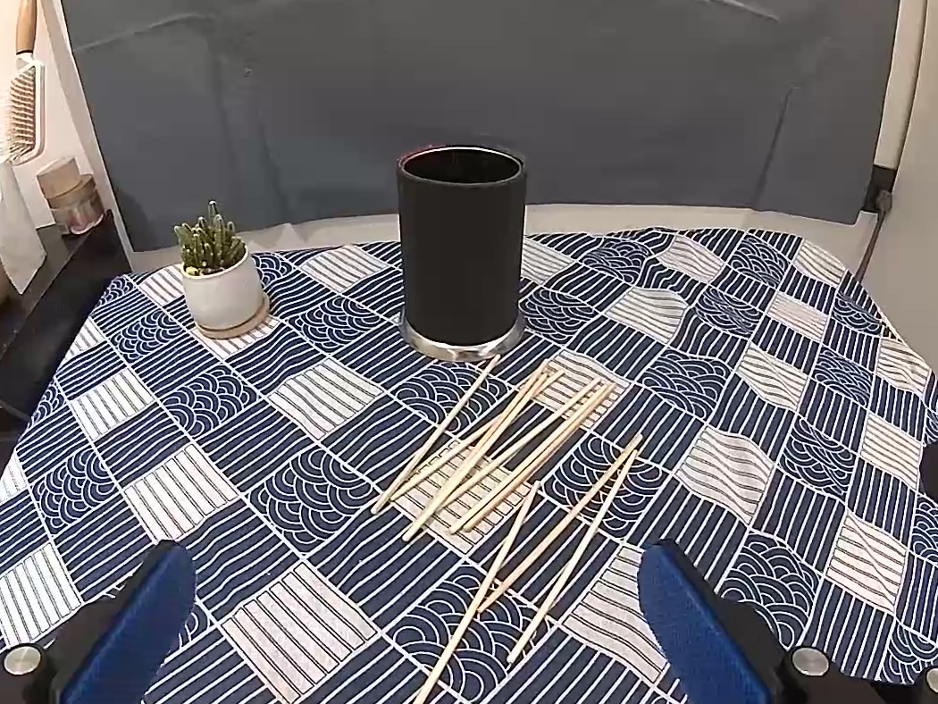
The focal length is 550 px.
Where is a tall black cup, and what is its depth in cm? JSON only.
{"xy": [462, 197], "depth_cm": 38.1}
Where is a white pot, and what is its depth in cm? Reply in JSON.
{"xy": [224, 298], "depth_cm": 48.7}
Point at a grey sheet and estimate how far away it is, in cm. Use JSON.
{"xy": [656, 4], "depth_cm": 48.4}
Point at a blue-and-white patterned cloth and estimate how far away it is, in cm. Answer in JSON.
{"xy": [784, 411], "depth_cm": 40.6}
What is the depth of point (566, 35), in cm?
52.1
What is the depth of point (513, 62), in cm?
54.6
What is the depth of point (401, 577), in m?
0.328
